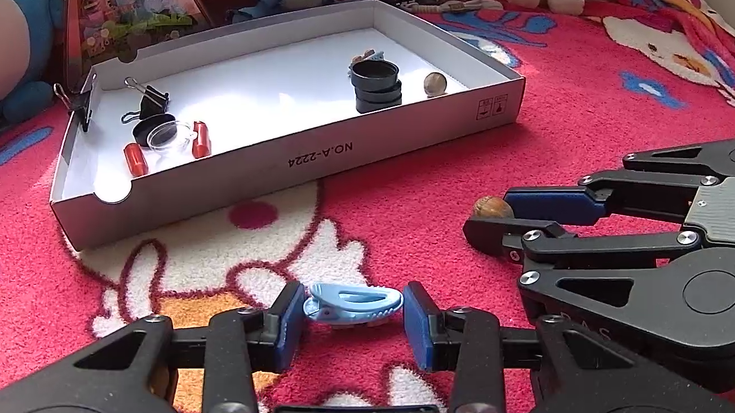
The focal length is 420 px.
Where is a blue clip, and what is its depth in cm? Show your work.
Location: (353, 304)
Edge pixels: (350, 325), (354, 285)
Apparent span = sqrt((354 - 350)^2 + (325 - 285)^2) = 40 px
True span: about 1.6 cm
Depth = focal length * true span / apparent span = 420 * 1.6 / 40 = 16.8 cm
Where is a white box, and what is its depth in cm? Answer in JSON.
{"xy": [291, 173], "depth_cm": 22.5}
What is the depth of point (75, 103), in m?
0.259
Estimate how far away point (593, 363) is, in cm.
7.9
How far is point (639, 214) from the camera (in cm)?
15.6
